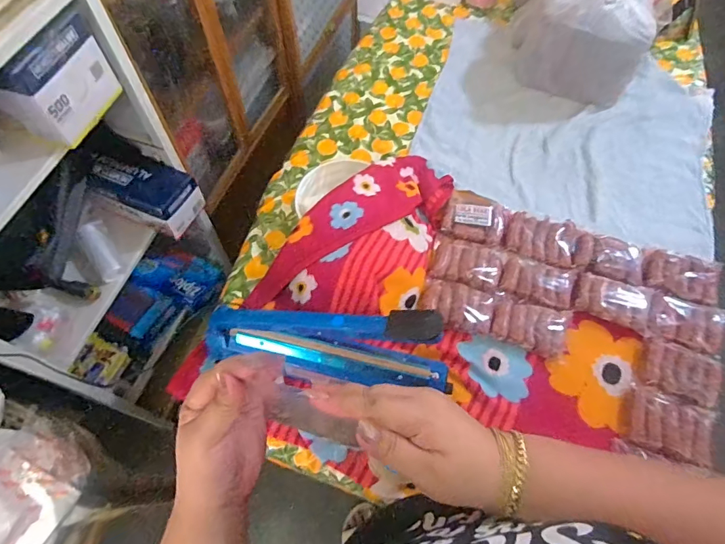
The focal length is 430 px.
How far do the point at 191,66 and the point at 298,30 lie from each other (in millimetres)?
480

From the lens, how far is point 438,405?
340 mm

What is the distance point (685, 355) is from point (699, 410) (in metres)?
0.093

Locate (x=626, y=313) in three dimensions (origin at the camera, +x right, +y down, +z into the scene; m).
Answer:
(0.487, 0.077, 0.788)

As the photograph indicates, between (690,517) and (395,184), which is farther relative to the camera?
(395,184)

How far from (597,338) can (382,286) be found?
1.327 ft

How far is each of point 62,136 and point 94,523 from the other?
0.716m

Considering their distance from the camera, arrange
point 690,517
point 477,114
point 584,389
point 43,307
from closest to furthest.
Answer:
point 690,517 → point 584,389 → point 43,307 → point 477,114

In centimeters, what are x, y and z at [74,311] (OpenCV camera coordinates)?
(-58.3, 8.1, 90.0)

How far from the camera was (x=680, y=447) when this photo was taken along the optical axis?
67.7 cm

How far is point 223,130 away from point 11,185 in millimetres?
585

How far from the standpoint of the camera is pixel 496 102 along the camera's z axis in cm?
108.7

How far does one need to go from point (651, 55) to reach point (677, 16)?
0.143m

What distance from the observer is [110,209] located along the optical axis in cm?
91.8

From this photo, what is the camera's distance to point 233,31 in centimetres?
113.4

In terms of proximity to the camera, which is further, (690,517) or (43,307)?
(43,307)

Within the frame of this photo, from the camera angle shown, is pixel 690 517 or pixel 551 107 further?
pixel 551 107

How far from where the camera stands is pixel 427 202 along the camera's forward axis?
2.847 ft

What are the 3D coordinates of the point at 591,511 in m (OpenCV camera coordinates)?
(0.167, 0.174, 0.311)

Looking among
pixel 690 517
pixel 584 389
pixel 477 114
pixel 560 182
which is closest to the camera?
pixel 690 517

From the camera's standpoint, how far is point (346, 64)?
44.32 inches

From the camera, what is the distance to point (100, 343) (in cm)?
104.5

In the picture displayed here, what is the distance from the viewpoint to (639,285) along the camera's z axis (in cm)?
82.6
